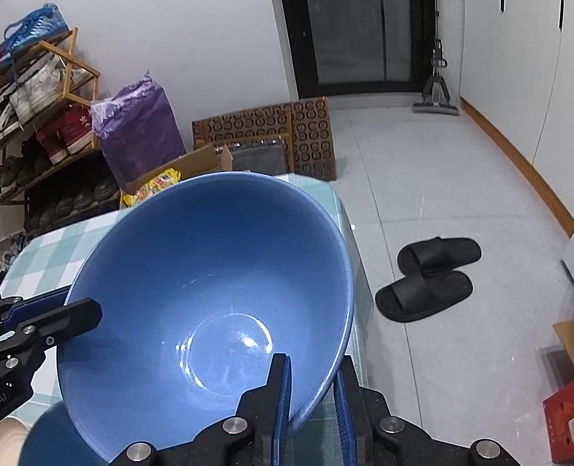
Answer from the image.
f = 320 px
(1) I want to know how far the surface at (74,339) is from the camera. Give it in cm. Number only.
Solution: 15.0
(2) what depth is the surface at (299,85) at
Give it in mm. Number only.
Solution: 1646
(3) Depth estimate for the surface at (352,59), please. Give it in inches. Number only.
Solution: 60.7
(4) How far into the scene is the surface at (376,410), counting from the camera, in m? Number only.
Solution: 0.078
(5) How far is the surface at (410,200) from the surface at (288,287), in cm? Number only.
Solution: 99.5
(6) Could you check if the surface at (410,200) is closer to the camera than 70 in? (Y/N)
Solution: Y
